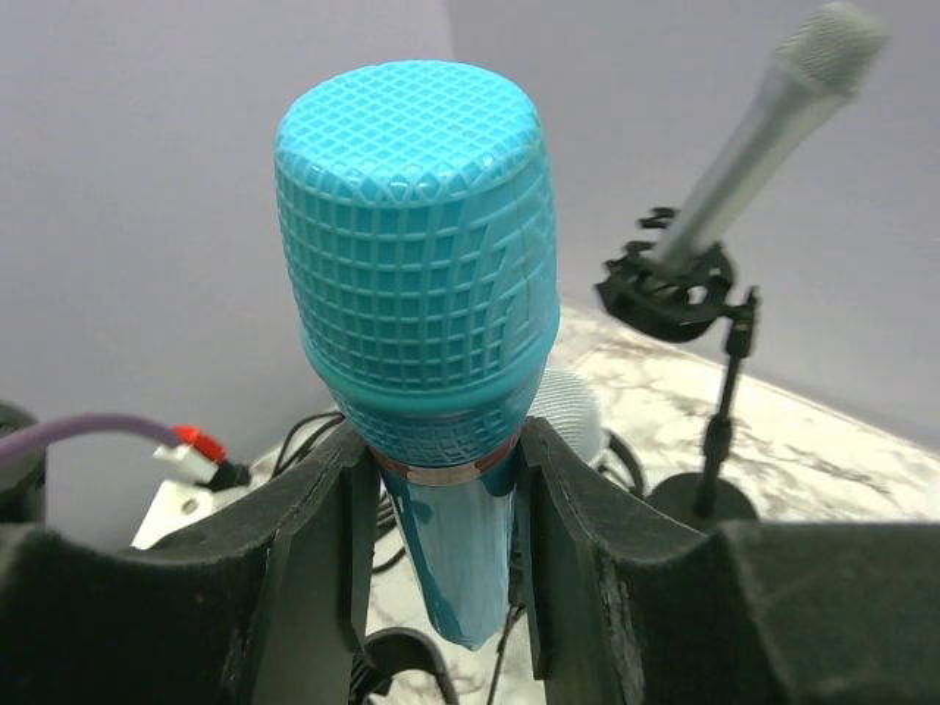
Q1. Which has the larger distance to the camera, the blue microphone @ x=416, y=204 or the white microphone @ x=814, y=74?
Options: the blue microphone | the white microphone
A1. the white microphone

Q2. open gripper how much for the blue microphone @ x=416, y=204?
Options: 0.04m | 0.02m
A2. 0.04m

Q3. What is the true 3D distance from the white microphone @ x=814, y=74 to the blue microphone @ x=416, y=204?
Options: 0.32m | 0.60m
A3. 0.32m

